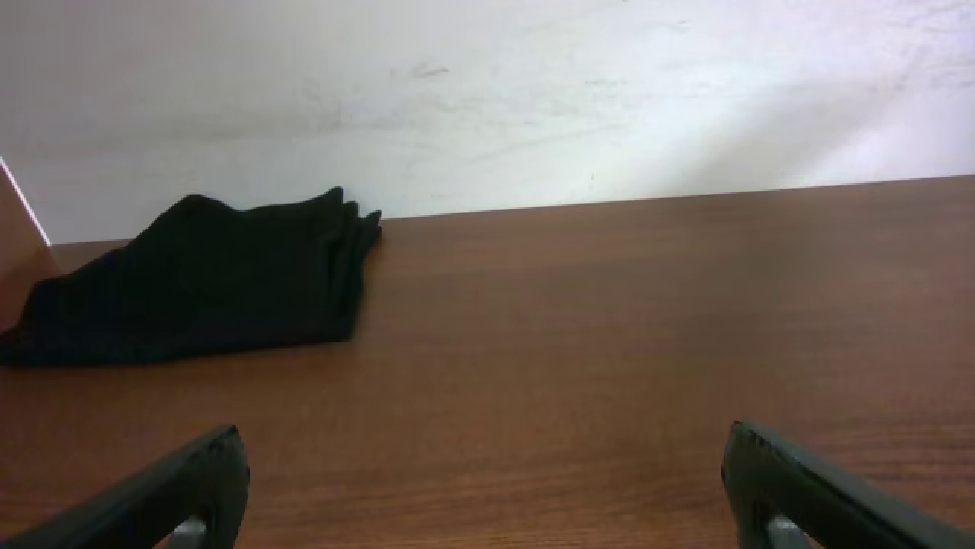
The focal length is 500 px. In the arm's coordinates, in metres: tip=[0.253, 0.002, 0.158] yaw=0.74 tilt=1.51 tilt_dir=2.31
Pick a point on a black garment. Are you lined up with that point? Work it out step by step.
Black garment: pixel (232, 281)
Going straight down, the gripper lands: below the picture
Offset right in the picture ≈ -0.255 m
Offset up in the picture ≈ 0.340 m
Picture right, in the arm's axes = (cos(yaw), sin(yaw)) = (cos(0.74), sin(0.74)) = (0.738, 0.674)
Picture up, in the arm's axes = (-sin(yaw), cos(yaw)) = (-0.674, 0.738)
Move = offset right × picture right + offset up × picture up = -0.255 × (0.738, 0.674) + 0.340 × (-0.674, 0.738) = (-0.417, 0.079) m
Goal = tip + move = (0.253, 0.002) + (-0.417, 0.079) = (-0.164, 0.081) m
Distance to move = √((-0.417)² + 0.079²) = 0.424 m
Lined up (within 0.02 m)? 0.424 ≥ 0.02, so no
